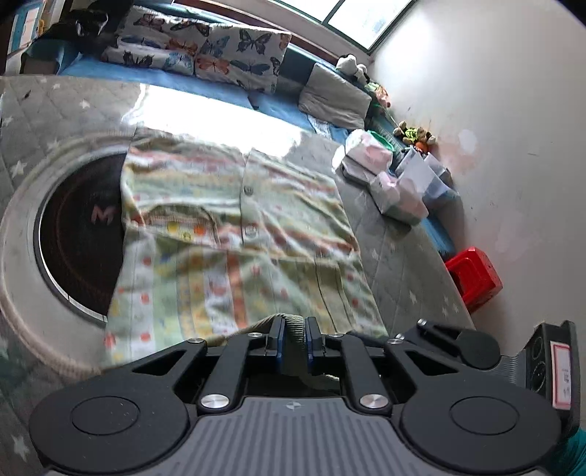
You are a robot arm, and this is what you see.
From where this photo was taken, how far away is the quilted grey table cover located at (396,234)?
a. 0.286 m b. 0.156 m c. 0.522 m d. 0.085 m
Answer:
c.
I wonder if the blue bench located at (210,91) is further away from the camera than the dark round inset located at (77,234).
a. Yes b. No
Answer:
a.
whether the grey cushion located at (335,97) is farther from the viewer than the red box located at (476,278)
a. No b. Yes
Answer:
b.
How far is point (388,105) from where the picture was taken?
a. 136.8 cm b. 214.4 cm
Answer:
b.
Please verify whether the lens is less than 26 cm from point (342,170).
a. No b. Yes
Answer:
a.
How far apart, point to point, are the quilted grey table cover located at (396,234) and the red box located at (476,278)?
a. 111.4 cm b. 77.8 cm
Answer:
a.
